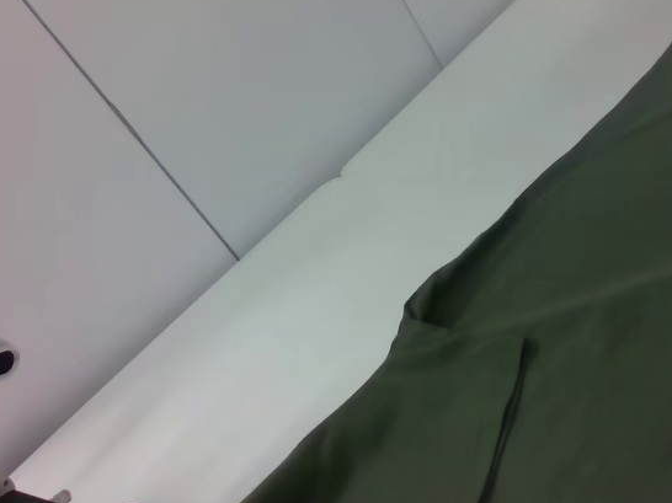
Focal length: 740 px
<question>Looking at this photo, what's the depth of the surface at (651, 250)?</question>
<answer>18.2 in.</answer>
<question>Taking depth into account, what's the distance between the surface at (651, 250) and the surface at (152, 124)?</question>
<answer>22.8 in.</answer>
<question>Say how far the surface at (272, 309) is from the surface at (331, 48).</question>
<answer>14.9 in.</answer>
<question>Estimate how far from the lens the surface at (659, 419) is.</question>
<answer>14.3 in.</answer>
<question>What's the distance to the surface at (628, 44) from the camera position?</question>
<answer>28.3 in.</answer>
